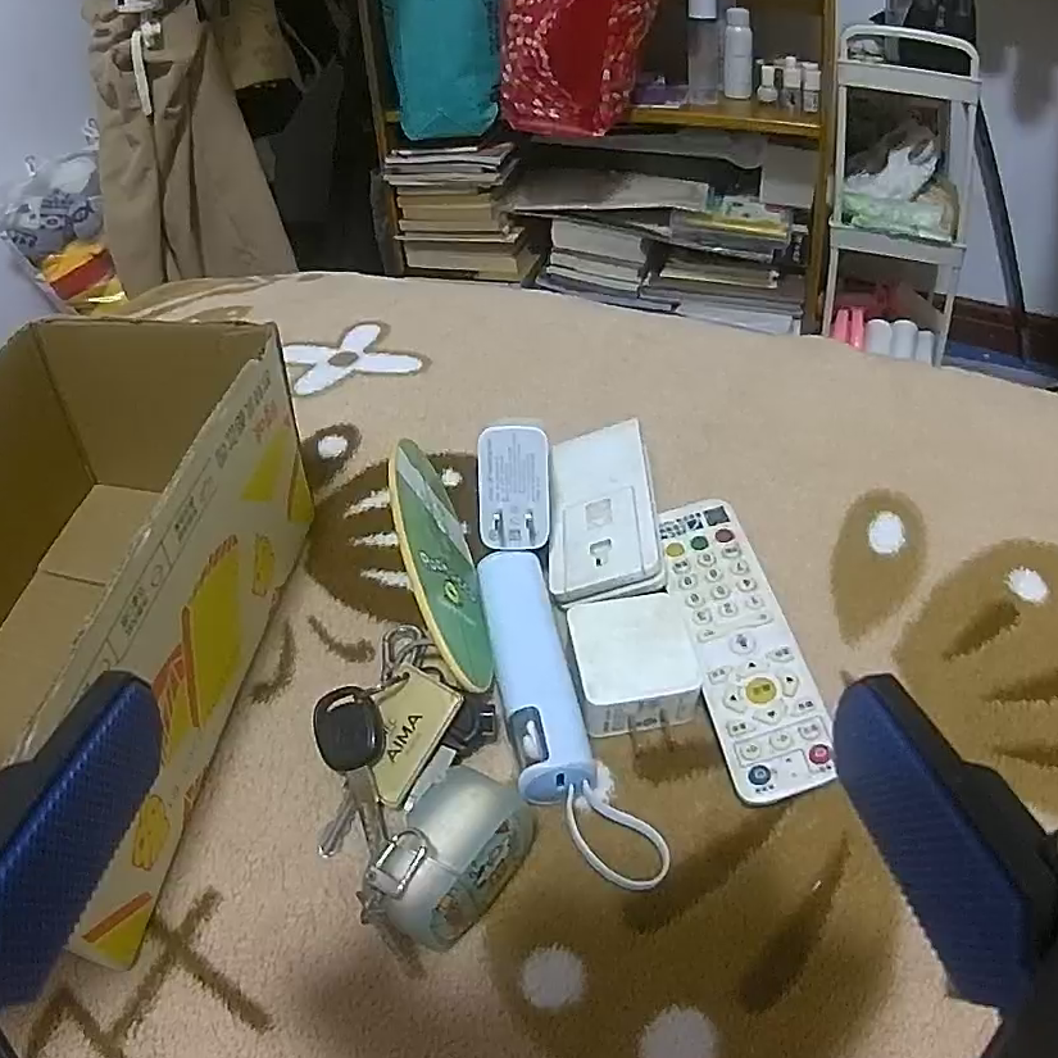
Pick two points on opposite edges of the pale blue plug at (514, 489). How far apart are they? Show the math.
Actual size ≈ 5.2 cm
Edge pixels: (513, 424), (516, 550)
Size in the image = √((516 - 513)² + (550 - 424)²) = 126 px
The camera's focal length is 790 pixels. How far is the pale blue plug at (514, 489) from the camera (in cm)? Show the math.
Distance from the camera = focal length · actual size / size in the image = 790 · 5.2 / 126 = 32.6 cm
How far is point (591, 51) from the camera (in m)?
0.906
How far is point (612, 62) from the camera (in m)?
0.916
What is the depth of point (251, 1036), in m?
0.192
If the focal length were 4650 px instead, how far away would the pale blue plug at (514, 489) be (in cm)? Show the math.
Distance from the camera = focal length · actual size / size in the image = 4650 · 5.2 / 126 = 191.9 cm
